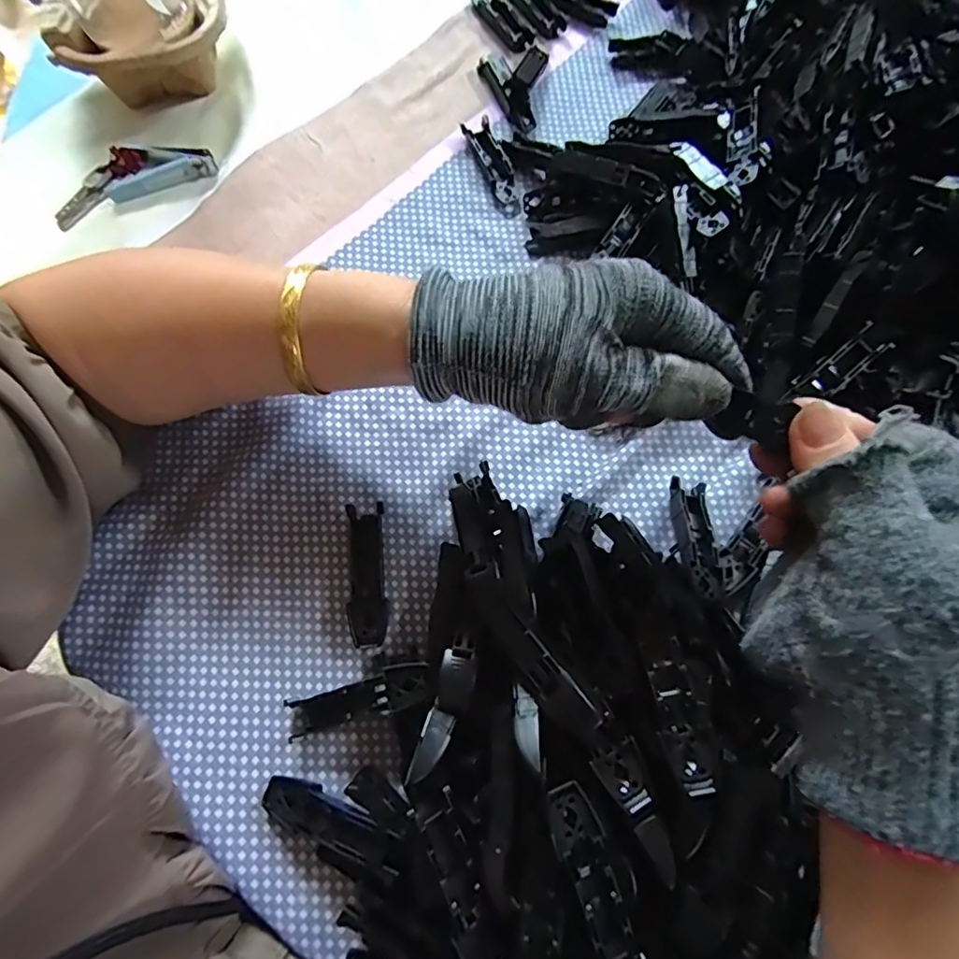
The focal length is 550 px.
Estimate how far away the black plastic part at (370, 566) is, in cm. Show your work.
Opposite edges: (367, 512), (368, 649)
Real size ≈ 6.7 cm
Apparent size = √((368 − 367)² + (649 − 512)²) = 137 px
Distance from the camera = focal length × real size ÷ apparent size = 550 × 6.7 ÷ 137 = 26.9 cm
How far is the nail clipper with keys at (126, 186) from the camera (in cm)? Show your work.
Opposite edges: (55, 215), (213, 156)
Real size ≈ 10.2 cm
Apparent size = √((213 − 55)² + (215 − 156)²) = 169 px
Distance from the camera = focal length × real size ÷ apparent size = 550 × 10.2 ÷ 169 = 33.2 cm
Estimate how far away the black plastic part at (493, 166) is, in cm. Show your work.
Opposite edges: (465, 124), (512, 216)
Real size ≈ 6.5 cm
Apparent size = √((512 − 465)² + (216 − 124)²) = 103 px
Distance from the camera = focal length × real size ÷ apparent size = 550 × 6.5 ÷ 103 = 34.7 cm
